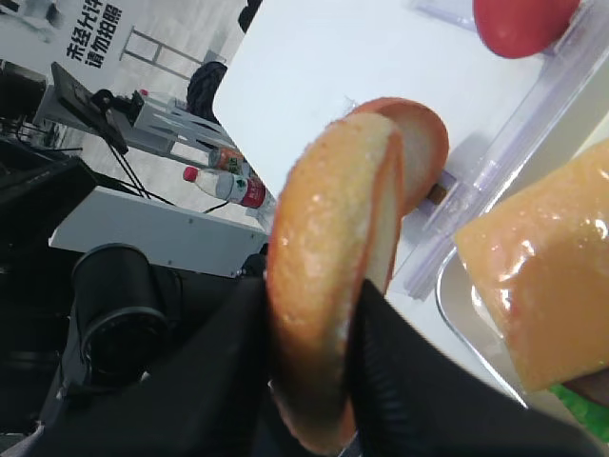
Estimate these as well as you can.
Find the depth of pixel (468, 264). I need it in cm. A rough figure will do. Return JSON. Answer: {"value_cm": 24}
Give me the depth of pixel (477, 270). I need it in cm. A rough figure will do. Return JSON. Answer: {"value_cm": 23}
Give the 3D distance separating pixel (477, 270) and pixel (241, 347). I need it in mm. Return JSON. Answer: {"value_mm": 176}
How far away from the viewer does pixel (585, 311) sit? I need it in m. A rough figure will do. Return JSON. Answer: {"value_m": 0.20}
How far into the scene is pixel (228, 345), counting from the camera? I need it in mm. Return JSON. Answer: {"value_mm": 85}
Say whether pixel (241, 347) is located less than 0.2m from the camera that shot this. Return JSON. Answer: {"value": true}
